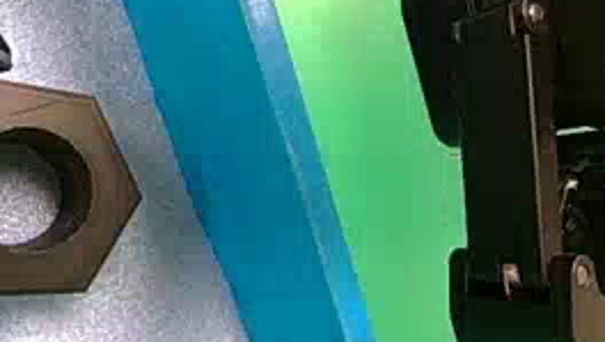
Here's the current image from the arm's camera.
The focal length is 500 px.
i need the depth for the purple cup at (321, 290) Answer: I can't find the purple cup in this picture.
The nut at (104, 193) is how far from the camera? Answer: 21.0 cm
